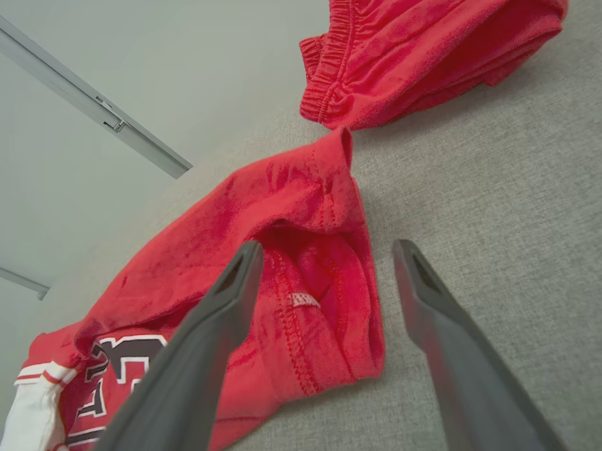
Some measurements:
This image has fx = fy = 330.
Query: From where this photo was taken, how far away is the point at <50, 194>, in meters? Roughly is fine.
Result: It's roughly 0.85 meters from the lens.
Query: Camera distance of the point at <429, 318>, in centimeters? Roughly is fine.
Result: Looks like 8 centimeters.
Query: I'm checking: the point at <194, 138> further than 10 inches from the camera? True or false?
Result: True
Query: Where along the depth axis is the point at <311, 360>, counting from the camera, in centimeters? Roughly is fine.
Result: 13 centimeters from the camera.
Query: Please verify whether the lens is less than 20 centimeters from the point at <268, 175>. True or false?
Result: True
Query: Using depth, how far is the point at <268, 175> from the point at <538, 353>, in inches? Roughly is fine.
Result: I'd say 5 inches.
